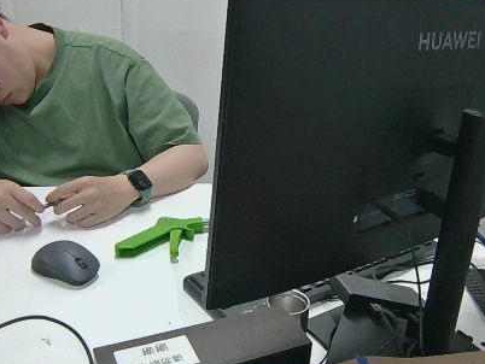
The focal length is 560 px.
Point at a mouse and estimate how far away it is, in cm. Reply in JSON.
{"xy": [63, 260], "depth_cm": 81.5}
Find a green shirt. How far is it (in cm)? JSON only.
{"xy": [100, 113], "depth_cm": 117.7}
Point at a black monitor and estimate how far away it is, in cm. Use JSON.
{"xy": [348, 77], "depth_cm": 52.0}
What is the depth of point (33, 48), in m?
1.130
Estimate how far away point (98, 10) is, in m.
2.098
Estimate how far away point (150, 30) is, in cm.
217.4
